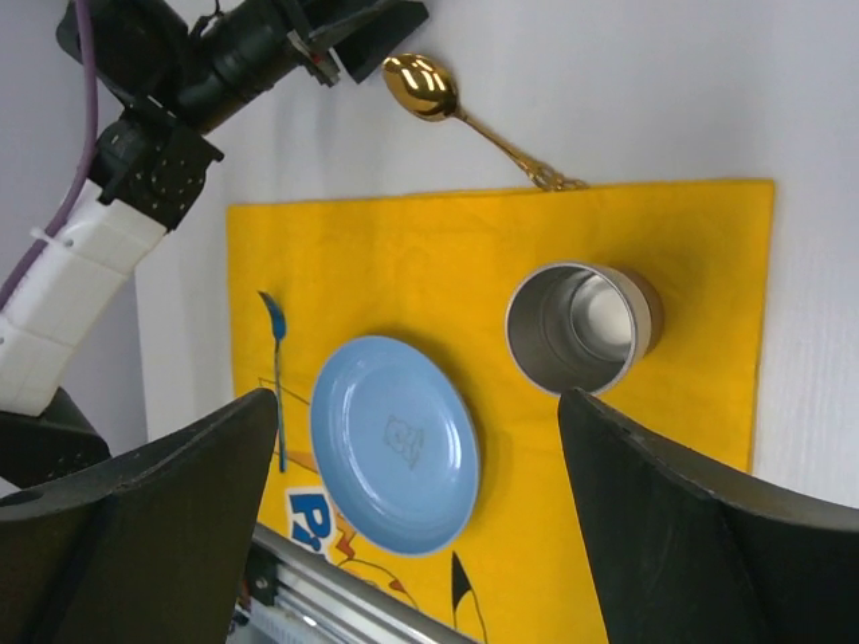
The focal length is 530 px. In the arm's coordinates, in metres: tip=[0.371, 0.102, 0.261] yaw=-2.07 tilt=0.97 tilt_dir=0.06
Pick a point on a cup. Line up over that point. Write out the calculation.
Cup: pixel (583, 321)
Going straight down, the gripper lands at: (646, 329)
Gap right in the picture ≈ -0.043 m
Gap up in the picture ≈ 0.003 m
Picture right, in the arm's axes = (cos(yaw), sin(yaw)) = (cos(-2.07), sin(-2.07)) = (-0.479, -0.878)
Picture up, in the arm's axes = (-sin(yaw), cos(yaw)) = (0.878, -0.479)
Move = gap right × picture right + gap up × picture up = -0.043 × (-0.479, -0.878) + 0.003 × (0.878, -0.479) = (0.023, 0.036) m
Target = tip + move = (0.371, 0.102) + (0.023, 0.036) = (0.394, 0.138) m
Length of the move = √(0.023² + 0.036²) = 0.043 m
Already lined up (within 0.02 m)? 0.043 ≥ 0.02, so no
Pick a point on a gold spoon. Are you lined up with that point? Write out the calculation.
Gold spoon: pixel (422, 86)
Going straight down, the gripper lands at: (646, 329)
Gap right in the picture ≈ -0.173 m
Gap up in the picture ≈ 0.181 m
Picture right, in the arm's axes = (cos(yaw), sin(yaw)) = (cos(-2.07), sin(-2.07)) = (-0.479, -0.878)
Picture up, in the arm's axes = (-sin(yaw), cos(yaw)) = (0.878, -0.479)
Move = gap right × picture right + gap up × picture up = -0.173 × (-0.479, -0.878) + 0.181 × (0.878, -0.479) = (0.242, 0.065) m
Target = tip + move = (0.371, 0.102) + (0.242, 0.065) = (0.613, 0.167) m
Length of the move = √(0.242² + 0.065²) = 0.251 m
Lined up (within 0.02 m)? 0.251 ≥ 0.02, so no
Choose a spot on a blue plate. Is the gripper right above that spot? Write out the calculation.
Blue plate: pixel (392, 432)
Going straight down, the gripper lands at: (646, 329)
Gap right in the picture ≈ -0.222 m
Gap up in the picture ≈ -0.113 m
Picture right, in the arm's axes = (cos(yaw), sin(yaw)) = (cos(-2.07), sin(-2.07)) = (-0.479, -0.878)
Picture up, in the arm's axes = (-sin(yaw), cos(yaw)) = (0.878, -0.479)
Move = gap right × picture right + gap up × picture up = -0.222 × (-0.479, -0.878) + (-0.113) × (0.878, -0.479) = (0.007, 0.249) m
Target = tip + move = (0.371, 0.102) + (0.007, 0.249) = (0.378, 0.351) m
Length of the move = √(0.007² + 0.249²) = 0.249 m
Lined up (within 0.02 m)? 0.249 ≥ 0.02, so no
